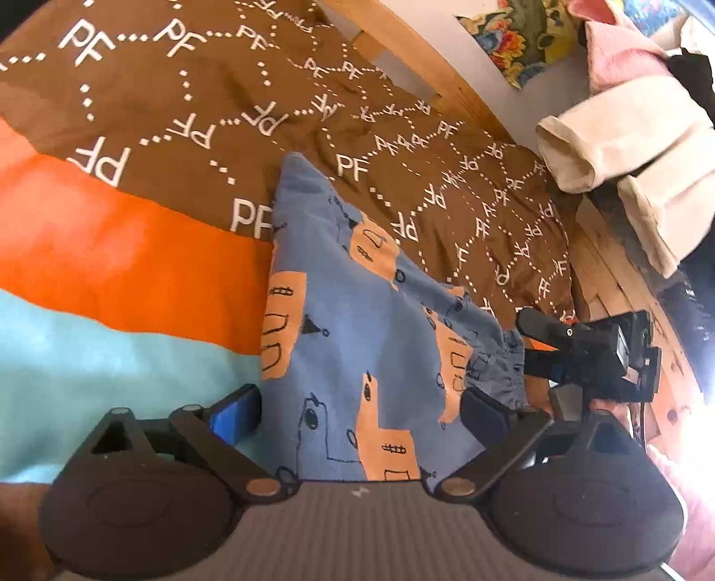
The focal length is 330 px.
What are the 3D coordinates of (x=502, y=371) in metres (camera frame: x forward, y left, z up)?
(0.247, -0.113, -0.048)

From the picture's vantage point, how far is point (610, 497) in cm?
4.5

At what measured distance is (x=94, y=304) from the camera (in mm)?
98

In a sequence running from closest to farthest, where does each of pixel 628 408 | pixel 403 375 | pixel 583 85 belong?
pixel 403 375 < pixel 628 408 < pixel 583 85

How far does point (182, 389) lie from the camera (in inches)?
4.47

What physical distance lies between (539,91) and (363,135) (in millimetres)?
580

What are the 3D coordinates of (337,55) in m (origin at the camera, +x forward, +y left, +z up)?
(0.333, 0.030, 0.330)

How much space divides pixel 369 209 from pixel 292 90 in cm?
12.6

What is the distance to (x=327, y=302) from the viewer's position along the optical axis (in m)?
0.16

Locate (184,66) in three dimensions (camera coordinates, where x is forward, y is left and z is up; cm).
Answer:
(14.6, 11.3, 15.7)

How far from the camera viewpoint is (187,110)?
16.2 centimetres

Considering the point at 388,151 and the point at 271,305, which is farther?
the point at 388,151

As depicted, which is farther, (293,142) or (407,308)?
(293,142)

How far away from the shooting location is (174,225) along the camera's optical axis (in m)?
0.14

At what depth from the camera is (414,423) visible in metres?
0.18

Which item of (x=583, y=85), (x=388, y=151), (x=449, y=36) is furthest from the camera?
(x=583, y=85)

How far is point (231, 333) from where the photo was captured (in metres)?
0.15

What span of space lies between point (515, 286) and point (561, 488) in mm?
417

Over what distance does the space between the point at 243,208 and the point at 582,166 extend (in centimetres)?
51.4

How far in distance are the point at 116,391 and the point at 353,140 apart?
0.969ft

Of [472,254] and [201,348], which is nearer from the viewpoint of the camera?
[201,348]

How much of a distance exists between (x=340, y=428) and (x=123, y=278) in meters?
0.12

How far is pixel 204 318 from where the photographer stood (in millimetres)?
138
